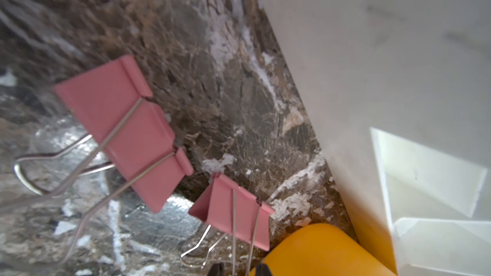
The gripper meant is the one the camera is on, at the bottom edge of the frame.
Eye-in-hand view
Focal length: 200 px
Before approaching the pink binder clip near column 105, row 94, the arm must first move 43 mm to the left and 78 mm up.
